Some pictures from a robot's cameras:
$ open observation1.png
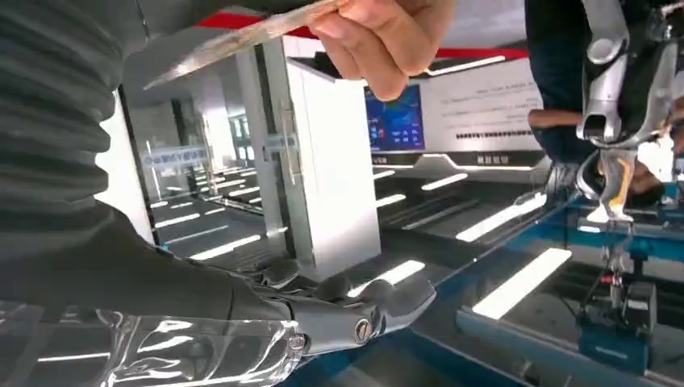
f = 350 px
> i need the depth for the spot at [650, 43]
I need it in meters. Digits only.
1.38
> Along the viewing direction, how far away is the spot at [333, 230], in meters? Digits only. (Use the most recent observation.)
3.33
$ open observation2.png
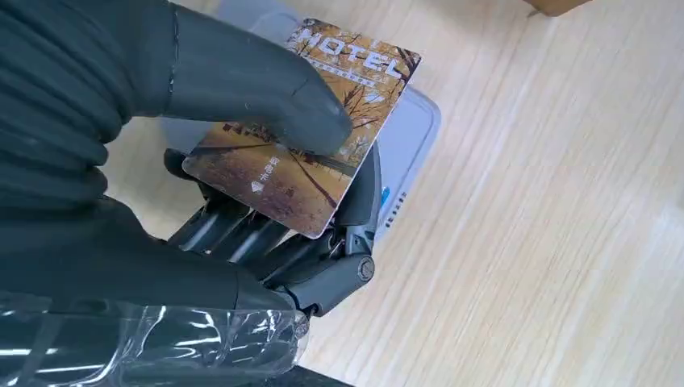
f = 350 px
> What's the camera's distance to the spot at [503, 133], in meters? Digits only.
0.21
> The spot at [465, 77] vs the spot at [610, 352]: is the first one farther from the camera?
Nope.
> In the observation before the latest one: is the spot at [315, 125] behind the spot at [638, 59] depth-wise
Yep.
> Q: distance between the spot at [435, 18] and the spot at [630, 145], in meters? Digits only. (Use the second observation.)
0.16
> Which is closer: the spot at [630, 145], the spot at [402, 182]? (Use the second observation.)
spot at [402, 182]
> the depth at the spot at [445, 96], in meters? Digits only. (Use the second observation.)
0.20
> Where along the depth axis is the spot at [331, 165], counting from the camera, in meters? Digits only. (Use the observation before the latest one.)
3.34
